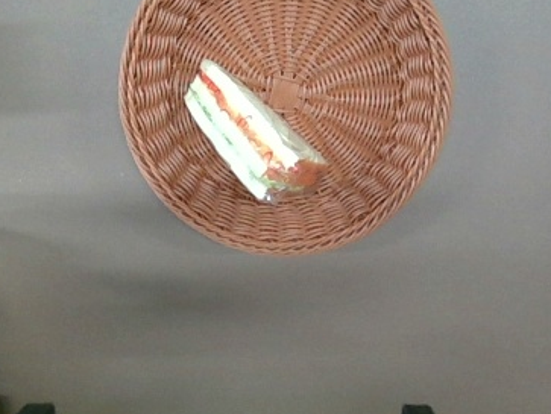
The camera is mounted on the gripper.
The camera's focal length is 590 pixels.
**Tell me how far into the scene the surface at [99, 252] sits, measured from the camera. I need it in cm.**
around 61.5 cm

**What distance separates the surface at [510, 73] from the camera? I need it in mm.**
around 568 mm

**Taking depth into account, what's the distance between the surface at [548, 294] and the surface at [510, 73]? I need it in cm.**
around 23.8 cm

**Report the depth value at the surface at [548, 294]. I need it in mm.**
around 623 mm

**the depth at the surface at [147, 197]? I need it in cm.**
around 60.0 cm

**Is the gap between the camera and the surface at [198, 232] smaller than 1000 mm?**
yes

